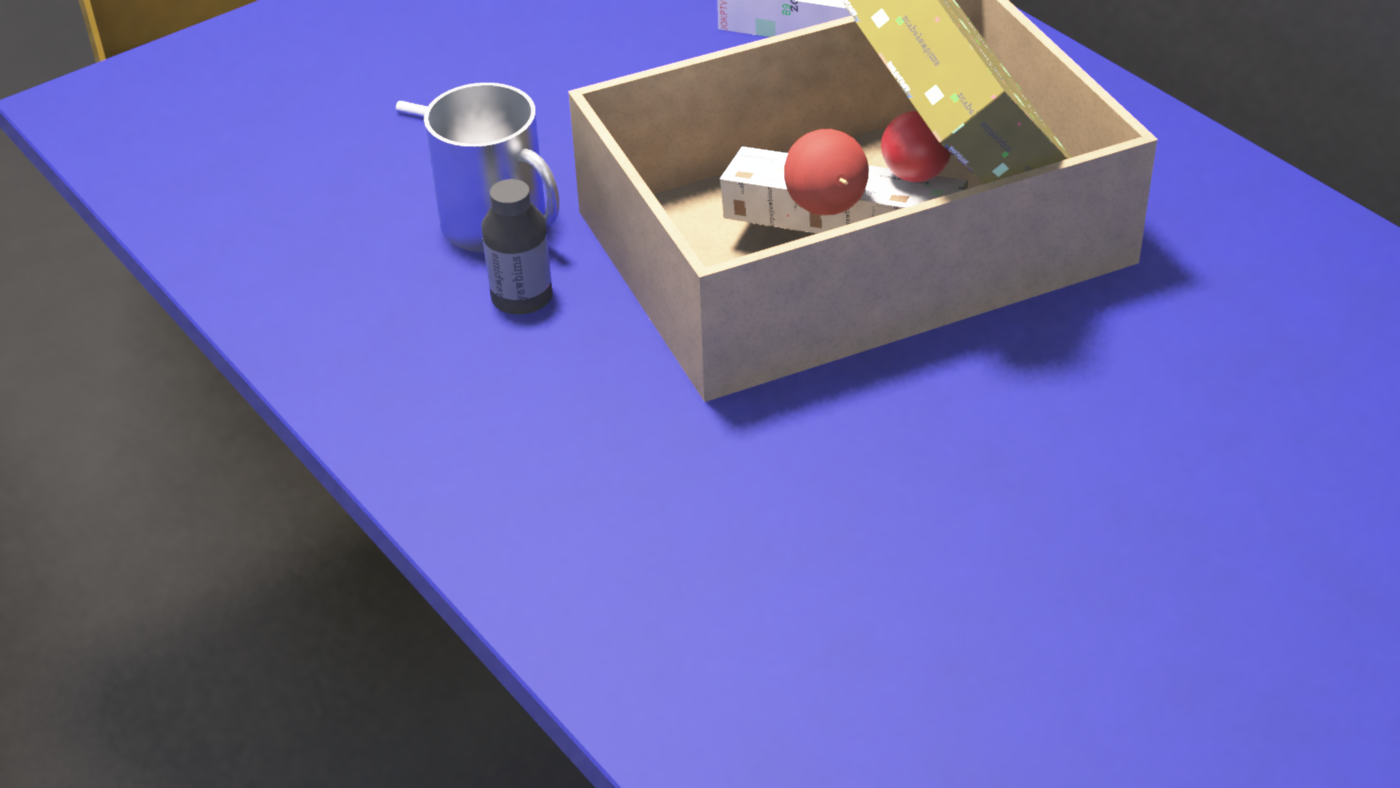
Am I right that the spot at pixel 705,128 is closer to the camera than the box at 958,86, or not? No
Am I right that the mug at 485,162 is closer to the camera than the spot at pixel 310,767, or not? Yes
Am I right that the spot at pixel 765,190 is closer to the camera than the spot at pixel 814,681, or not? No
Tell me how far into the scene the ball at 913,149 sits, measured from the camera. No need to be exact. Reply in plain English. Estimated at 5 ft.
